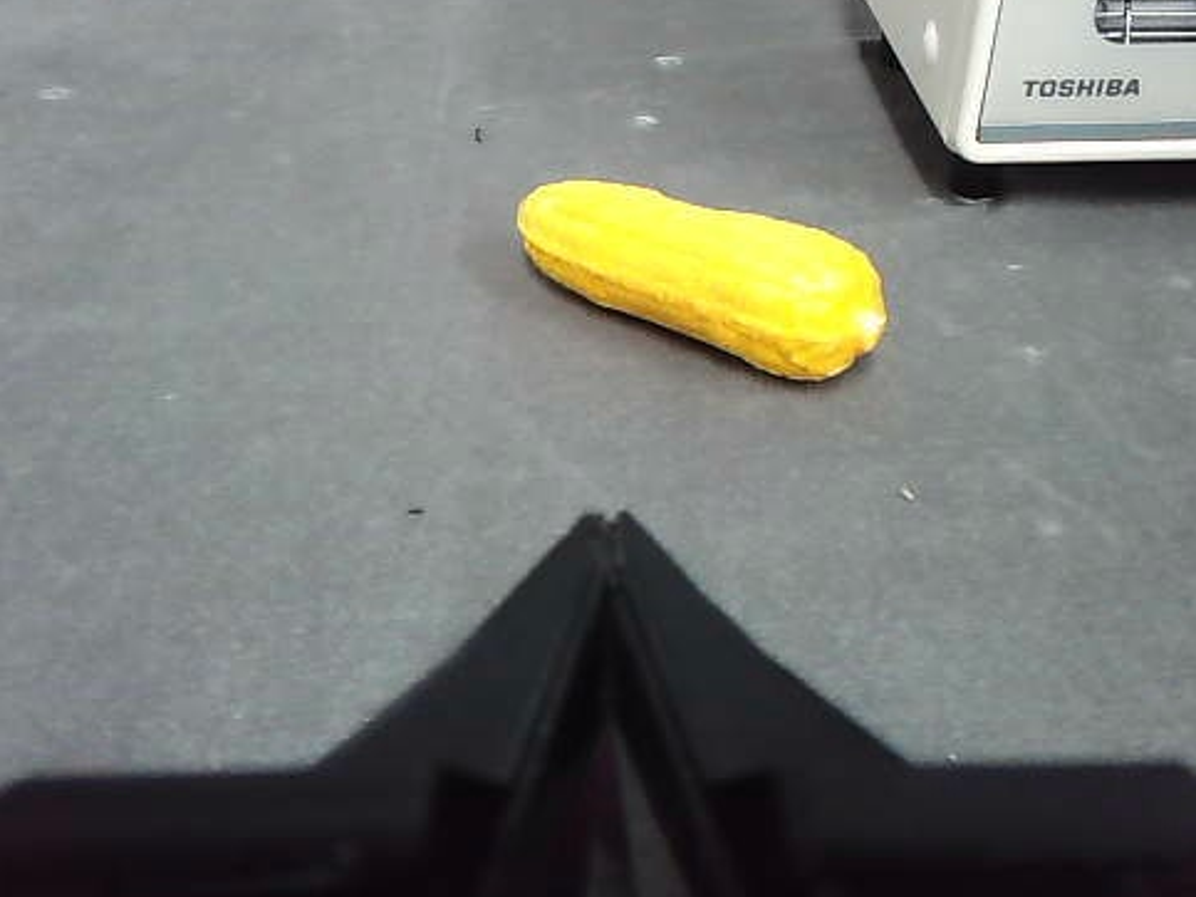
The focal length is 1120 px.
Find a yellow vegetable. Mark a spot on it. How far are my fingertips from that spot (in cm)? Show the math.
Where the fingertips would meet: pixel (614, 594), depth ~ 12.3 cm
Yellow vegetable: pixel (776, 291), depth ~ 32.8 cm
Forward = object depth - fingertip depth = 32.8 - 12.3 = 20.5 cm
Right of the fingertips ~ 4.9 cm
Down from the fingertips ~ -3.9 cm
Straight-line distance = sqrt(forward**2 + right**2 + down**2) = sqrt(20.5**2 + 4.9**2 + (-3.9)**2) = 21.4 cm
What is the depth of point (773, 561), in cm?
28.6
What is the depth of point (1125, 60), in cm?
39.3
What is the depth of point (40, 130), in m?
0.518
